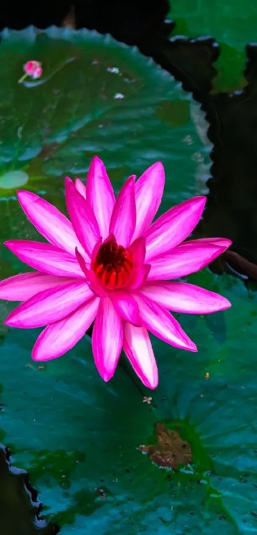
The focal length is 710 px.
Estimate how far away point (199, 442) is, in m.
0.619
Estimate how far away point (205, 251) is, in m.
0.556
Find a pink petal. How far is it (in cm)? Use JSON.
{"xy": [185, 297], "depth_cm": 56.0}
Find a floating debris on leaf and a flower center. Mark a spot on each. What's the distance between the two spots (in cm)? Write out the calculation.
Floating debris on leaf: at (168, 449), depth ≈ 61.9 cm
Flower center: at (113, 265), depth ≈ 53.9 cm
Offset across the image ≈ 16.7 cm
Depth offset = 61.9 − 53.9 = 8.0 cm
Straight-line distance = √(offset across the image² + depth offset²) = √(16.7² + 8.0²) = 18.5 cm
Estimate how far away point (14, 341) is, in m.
0.656
